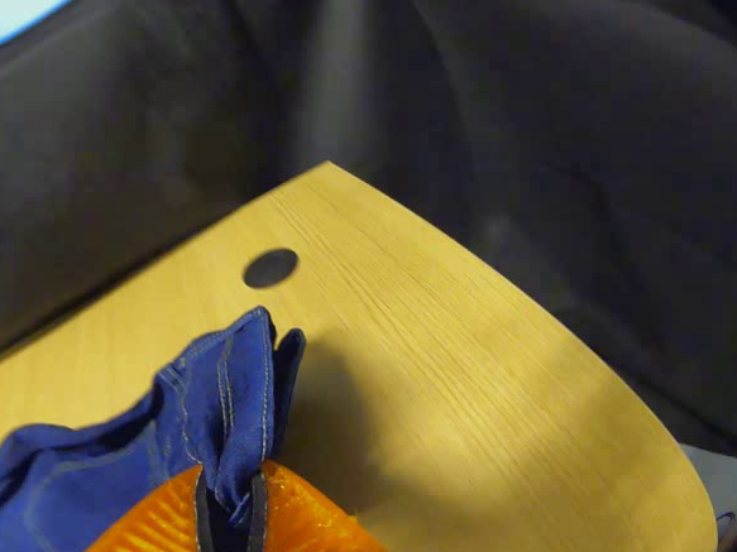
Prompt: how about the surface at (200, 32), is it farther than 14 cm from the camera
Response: Yes.

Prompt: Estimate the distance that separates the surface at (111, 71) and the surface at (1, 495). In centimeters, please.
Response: Just about 45.0 cm.

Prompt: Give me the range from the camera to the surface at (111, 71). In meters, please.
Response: 0.299 m.

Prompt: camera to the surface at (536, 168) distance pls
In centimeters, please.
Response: That's 63.6 cm.

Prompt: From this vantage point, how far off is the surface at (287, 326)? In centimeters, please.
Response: I'd estimate 30.7 cm.

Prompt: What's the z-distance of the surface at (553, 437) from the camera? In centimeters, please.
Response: Approximately 20.0 cm.

